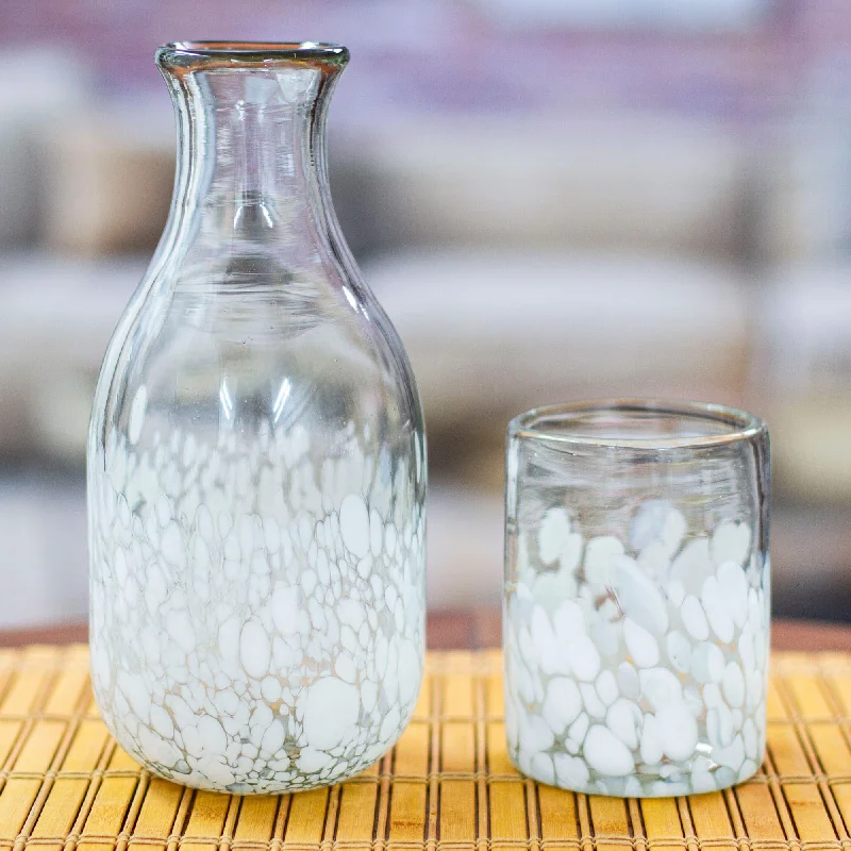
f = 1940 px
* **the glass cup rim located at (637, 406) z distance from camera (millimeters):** 603
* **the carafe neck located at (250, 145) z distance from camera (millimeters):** 544
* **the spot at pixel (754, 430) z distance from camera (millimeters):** 571
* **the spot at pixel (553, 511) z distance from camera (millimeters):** 566
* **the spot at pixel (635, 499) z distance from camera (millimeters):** 556
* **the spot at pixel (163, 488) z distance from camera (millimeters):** 546
